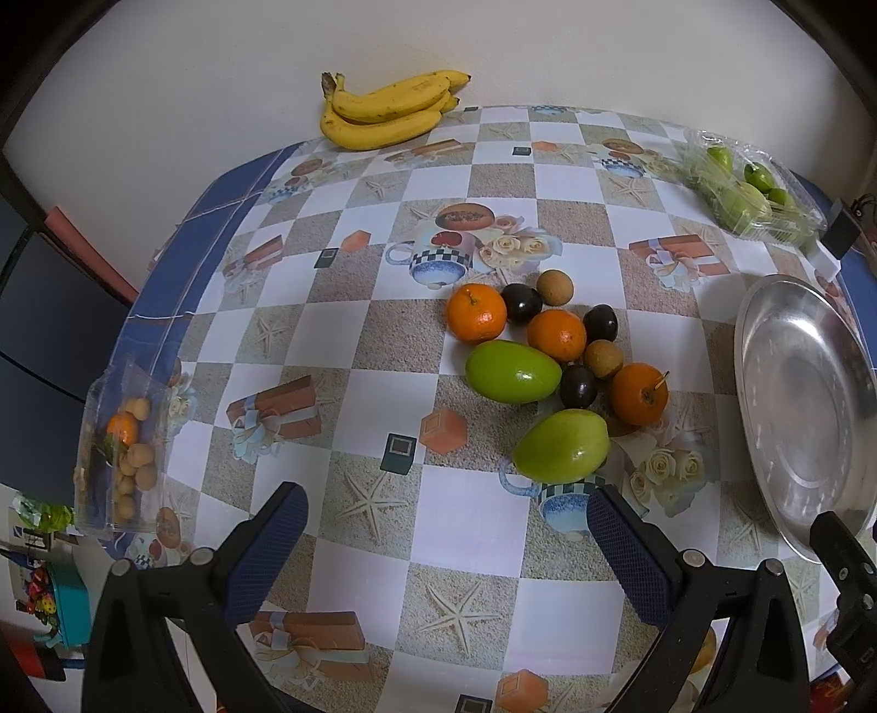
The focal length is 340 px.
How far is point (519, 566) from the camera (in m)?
0.17
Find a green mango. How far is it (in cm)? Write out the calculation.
Pixel: (510, 372)
Edge pixels: (467, 360), (556, 386)
Size in the image = √((556 − 467)² + (386 − 360)²) = 93 px
True size ≈ 5.4 cm
Depth = focal length × true size / size in the image = 340 × 5.4 / 93 = 19.7 cm
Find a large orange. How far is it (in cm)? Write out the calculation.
Pixel: (476, 307)
Edge pixels: (446, 312), (506, 312)
Size in the image = 506 − 446 = 60 px
True size ≈ 3.8 cm
Depth = focal length × true size / size in the image = 340 × 3.8 / 60 = 21.5 cm
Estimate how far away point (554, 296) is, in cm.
21.4
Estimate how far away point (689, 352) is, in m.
0.19
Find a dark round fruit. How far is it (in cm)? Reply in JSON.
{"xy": [522, 300], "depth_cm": 21.2}
